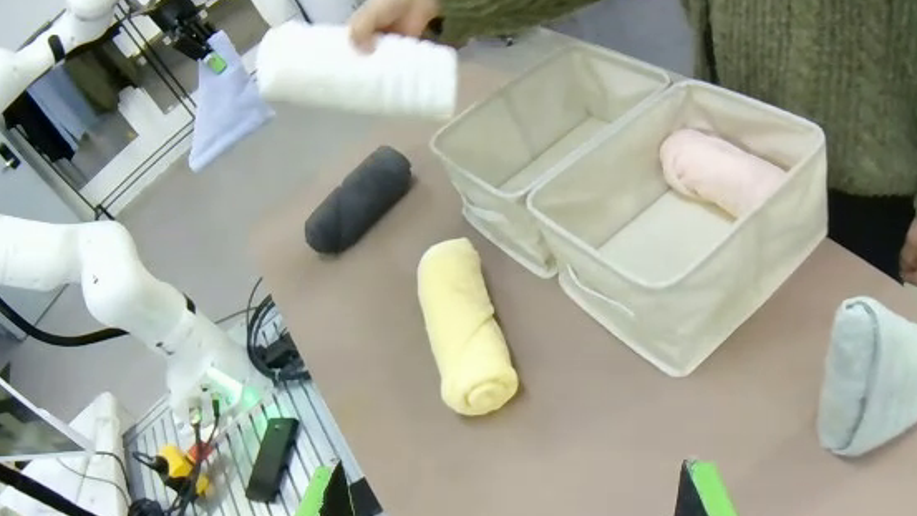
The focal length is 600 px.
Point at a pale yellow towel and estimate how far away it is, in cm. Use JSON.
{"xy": [480, 382], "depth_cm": 62.6}
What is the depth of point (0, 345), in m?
3.341
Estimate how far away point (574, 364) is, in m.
0.678
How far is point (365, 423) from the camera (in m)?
0.735
